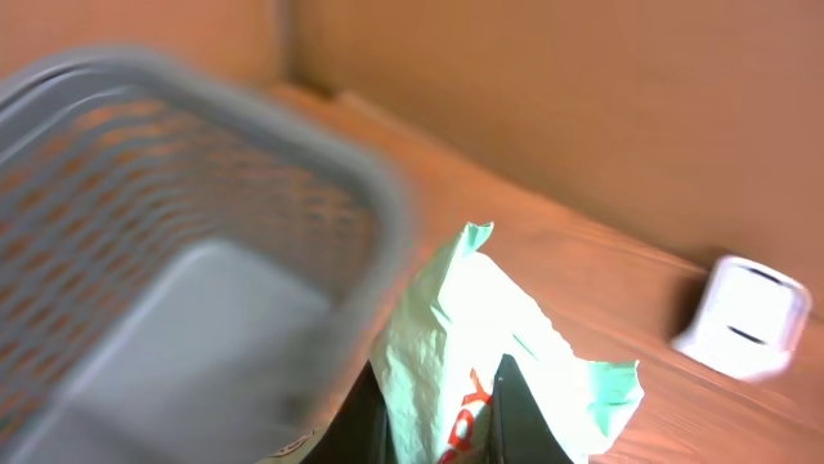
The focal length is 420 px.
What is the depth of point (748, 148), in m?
0.45
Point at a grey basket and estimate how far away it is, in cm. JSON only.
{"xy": [153, 221], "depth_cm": 43.4}
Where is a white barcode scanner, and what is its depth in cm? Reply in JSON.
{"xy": [744, 316], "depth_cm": 49.9}
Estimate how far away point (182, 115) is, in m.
0.32
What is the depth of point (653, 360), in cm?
53.7
